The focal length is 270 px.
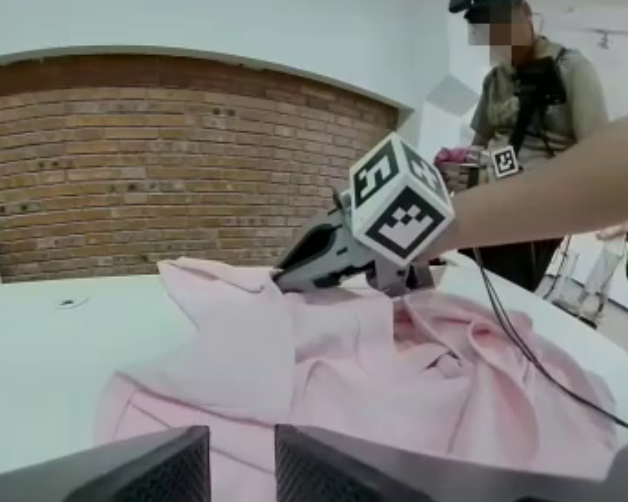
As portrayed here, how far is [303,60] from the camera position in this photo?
1223mm

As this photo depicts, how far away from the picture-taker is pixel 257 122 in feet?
4.316

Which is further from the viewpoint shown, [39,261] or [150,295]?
[39,261]

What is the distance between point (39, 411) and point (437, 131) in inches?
82.56

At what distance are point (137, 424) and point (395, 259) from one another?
0.257 meters

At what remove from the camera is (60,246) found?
929 millimetres

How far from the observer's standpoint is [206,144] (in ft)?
3.968

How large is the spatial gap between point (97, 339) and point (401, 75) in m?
1.898

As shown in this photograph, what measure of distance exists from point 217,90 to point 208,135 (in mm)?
221

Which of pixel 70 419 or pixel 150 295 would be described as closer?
pixel 70 419

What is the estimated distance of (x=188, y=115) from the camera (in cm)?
112.4

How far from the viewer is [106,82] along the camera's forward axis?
2.897 ft

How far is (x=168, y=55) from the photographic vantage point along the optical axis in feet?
3.256

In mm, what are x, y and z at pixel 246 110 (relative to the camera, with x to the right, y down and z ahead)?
(-300, -698, 1267)

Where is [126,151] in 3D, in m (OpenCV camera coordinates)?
(-0.795, -0.472, 1.014)

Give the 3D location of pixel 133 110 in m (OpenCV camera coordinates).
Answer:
(-0.740, -0.651, 0.985)

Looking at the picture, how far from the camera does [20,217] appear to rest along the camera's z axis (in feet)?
2.593

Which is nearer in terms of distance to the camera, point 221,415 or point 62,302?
point 221,415

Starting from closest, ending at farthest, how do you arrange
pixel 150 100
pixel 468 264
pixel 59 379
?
pixel 59 379 → pixel 468 264 → pixel 150 100

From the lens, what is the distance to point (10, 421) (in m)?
0.103

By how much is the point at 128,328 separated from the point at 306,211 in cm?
141.2

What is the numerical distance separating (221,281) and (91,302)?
19.1 centimetres

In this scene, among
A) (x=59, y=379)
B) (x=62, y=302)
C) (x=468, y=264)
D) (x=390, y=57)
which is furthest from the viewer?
(x=390, y=57)
